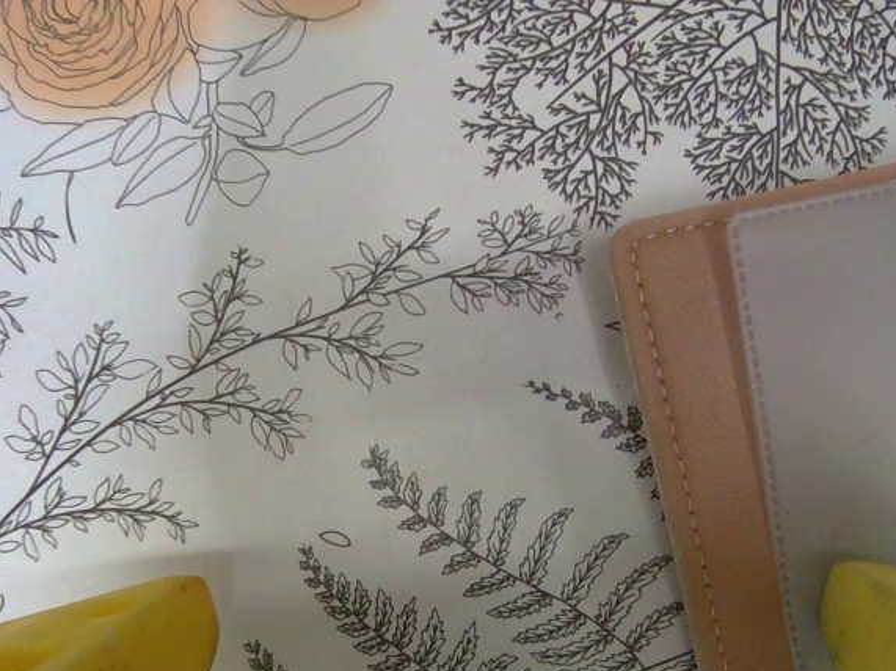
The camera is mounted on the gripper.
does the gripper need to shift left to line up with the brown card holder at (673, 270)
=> no
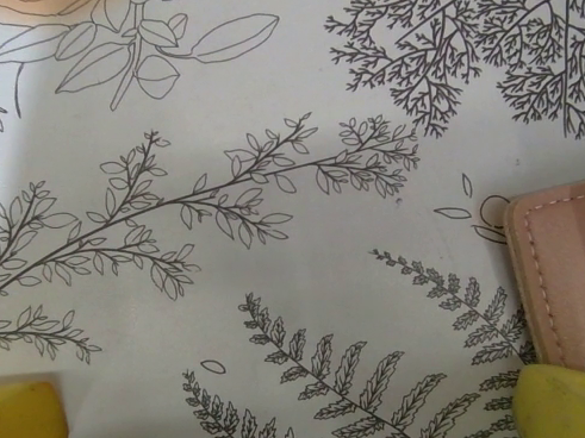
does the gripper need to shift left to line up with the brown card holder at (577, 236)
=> no
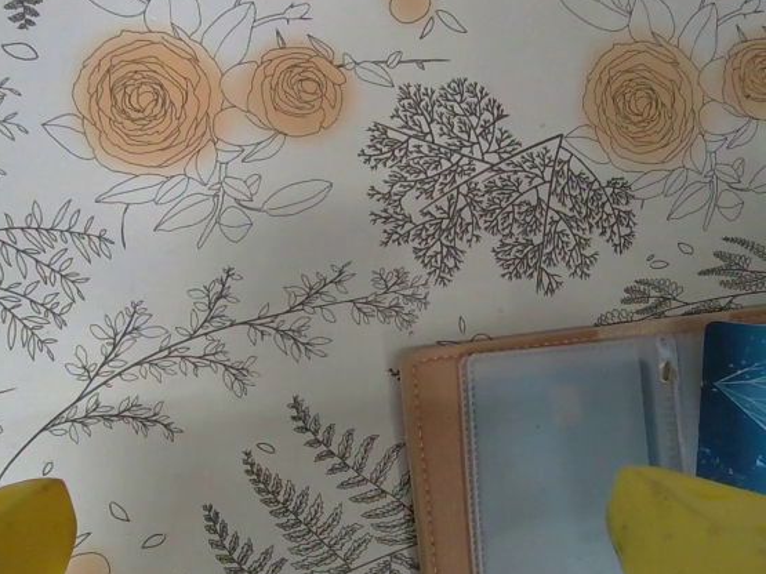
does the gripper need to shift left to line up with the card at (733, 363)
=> no
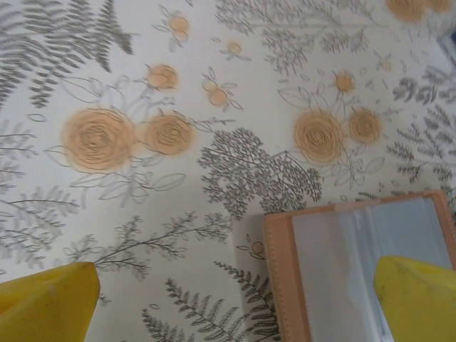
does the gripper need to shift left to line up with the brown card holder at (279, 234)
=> no
